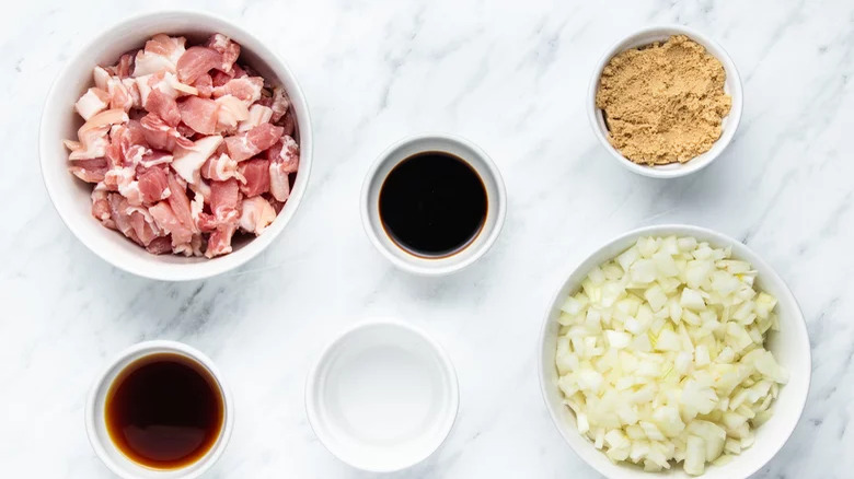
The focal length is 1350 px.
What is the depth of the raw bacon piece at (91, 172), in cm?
73.5
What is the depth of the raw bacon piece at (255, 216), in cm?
74.3
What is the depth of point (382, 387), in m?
0.789
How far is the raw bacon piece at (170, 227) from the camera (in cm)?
73.2
